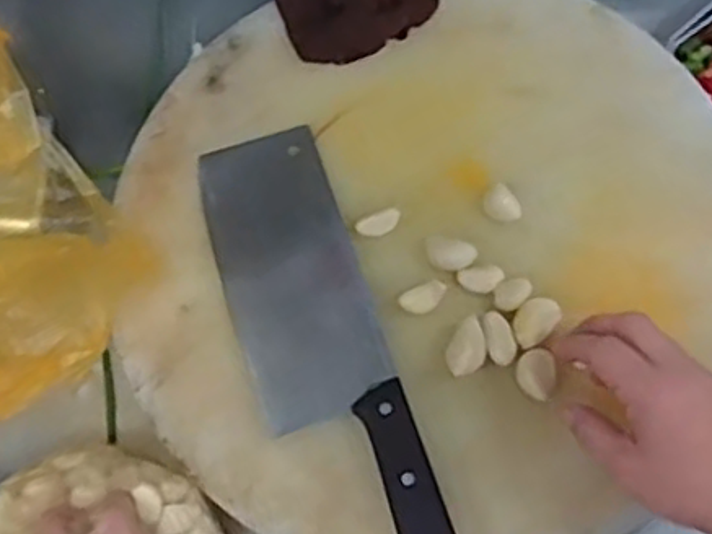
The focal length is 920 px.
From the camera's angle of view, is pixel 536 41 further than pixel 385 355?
Yes

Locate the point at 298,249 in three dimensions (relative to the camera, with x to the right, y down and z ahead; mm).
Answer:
(-38, -11, 604)

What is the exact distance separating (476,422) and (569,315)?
9.2 cm

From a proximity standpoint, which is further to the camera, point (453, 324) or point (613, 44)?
point (613, 44)

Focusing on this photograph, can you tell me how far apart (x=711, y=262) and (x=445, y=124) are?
19.3cm

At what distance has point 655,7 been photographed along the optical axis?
829 millimetres

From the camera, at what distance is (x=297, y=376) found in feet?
1.877

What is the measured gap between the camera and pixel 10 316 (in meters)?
0.430

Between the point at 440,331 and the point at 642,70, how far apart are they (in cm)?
23.4

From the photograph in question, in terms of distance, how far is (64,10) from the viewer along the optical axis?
2.665 feet

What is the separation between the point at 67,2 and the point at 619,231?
522 millimetres

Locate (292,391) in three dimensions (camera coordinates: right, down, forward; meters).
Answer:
(-0.039, 0.077, 0.568)

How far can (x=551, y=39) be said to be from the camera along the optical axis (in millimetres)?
639

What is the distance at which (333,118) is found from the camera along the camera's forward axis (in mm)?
626

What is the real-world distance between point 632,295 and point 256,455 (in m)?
0.254

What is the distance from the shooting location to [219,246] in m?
0.602

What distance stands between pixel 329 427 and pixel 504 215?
17.7 centimetres

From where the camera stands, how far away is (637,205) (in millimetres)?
600

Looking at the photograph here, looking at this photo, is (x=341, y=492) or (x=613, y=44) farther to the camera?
(x=613, y=44)

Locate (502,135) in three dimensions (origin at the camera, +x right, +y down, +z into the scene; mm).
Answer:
(99, -88, 618)

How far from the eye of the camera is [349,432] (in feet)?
1.821
